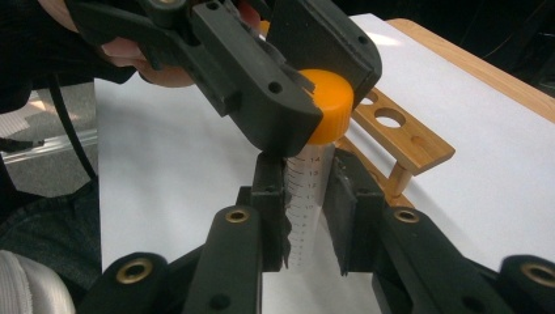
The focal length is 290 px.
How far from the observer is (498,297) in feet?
0.151

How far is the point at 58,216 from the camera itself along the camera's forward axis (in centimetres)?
29.5

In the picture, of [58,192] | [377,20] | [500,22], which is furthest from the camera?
[500,22]

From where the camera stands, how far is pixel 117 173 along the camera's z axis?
279 mm

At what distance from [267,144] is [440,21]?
5.254ft

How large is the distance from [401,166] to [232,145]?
0.171m

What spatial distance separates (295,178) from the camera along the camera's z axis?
0.083 metres

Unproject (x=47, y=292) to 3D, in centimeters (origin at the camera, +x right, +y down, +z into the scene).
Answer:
(-18.6, 11.1, 23.0)

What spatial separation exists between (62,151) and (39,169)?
10.7 cm

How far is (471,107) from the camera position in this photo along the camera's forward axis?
0.361m

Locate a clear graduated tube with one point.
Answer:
[308,202]

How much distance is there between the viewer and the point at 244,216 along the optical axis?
0.230ft

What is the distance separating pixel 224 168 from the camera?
0.285 meters

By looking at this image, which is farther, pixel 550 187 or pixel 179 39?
pixel 550 187

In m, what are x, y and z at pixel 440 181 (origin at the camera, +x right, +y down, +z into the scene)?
(0.161, 0.024, 0.279)

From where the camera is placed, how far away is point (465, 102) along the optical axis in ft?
1.208

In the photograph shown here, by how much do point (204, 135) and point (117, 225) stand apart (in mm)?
125

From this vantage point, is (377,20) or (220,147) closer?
(220,147)
